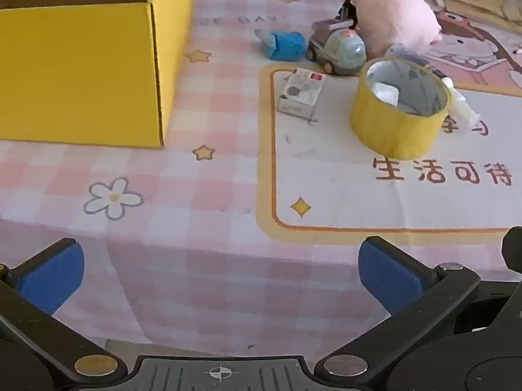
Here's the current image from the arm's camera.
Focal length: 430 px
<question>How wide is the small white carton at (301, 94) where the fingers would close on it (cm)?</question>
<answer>3.1 cm</answer>
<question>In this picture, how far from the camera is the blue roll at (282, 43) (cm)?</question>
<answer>About 41.5 cm.</answer>
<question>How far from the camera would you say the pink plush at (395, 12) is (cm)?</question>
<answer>Somewhere near 38.6 cm.</answer>
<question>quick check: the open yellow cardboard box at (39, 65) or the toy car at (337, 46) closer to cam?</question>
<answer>The open yellow cardboard box is closest.</answer>
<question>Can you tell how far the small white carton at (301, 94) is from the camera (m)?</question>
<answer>Depth: 0.357 m.</answer>
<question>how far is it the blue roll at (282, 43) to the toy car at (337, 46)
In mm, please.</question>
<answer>I get 55 mm.</answer>
